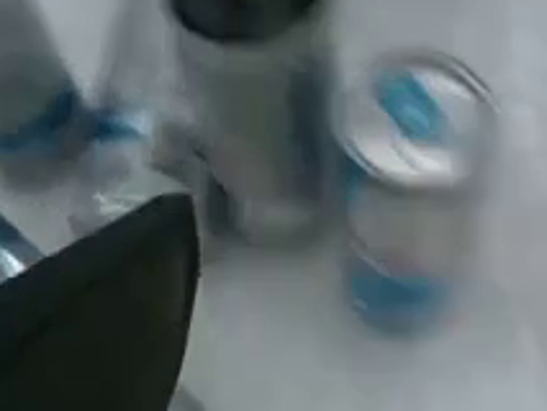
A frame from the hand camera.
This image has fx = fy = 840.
Q1. nearer the camera? the point at (412, 32) or the point at (132, 240)
A: the point at (132, 240)
B: the point at (412, 32)
A1. A

Q2. Using depth, how far is the point at (132, 240) from the point at (371, 181)?
A: 7 in
B: 3 in
A2. A

Q3. Roughly how far is the point at (350, 373) from the point at (229, 132) in the actual scene?
A: 9 in
B: 17 in
C: 5 in
D: 3 in
A3. C

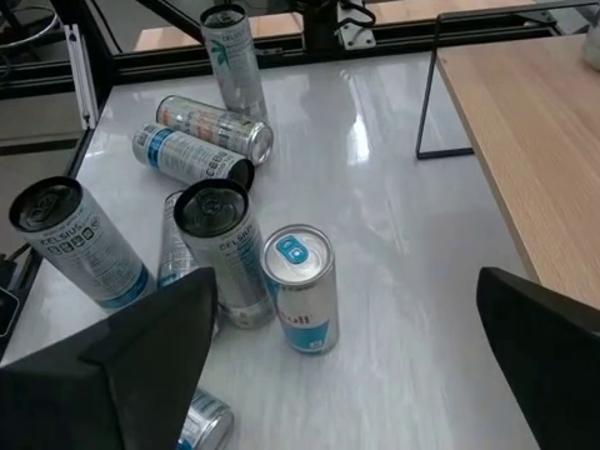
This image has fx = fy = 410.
Q4. nearer the camera? the point at (89, 346) or the point at (238, 39)
A: the point at (89, 346)
B: the point at (238, 39)
A4. A

Q5. Using depth, how far is the point at (305, 419) from the point at (244, 128)?
A: 8 in
B: 13 in
A5. B

Q6. Roughly how far is the point at (89, 346) from the point at (434, 366) in the actual scene?
A: 52 in
B: 14 in
C: 27 in
A6. B

